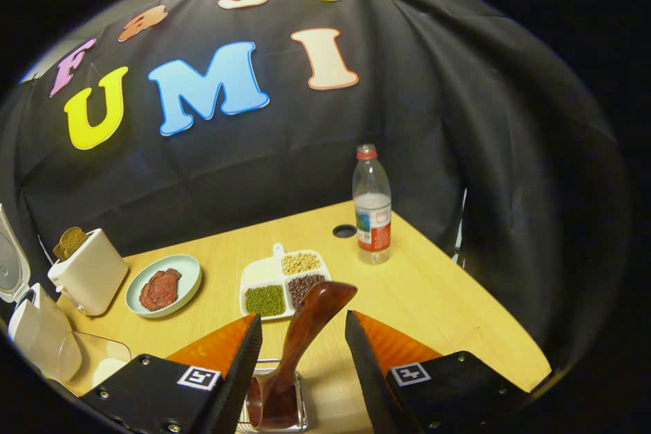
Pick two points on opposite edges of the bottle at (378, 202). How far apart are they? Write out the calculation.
Actual span ≈ 5.8 cm
Endpoints: (354, 204), (391, 202)
Apparent span = √((391 - 354)² + (204 - 202)²) = 37 px
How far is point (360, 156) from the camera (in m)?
0.307
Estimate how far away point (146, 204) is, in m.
0.624
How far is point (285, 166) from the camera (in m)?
0.662
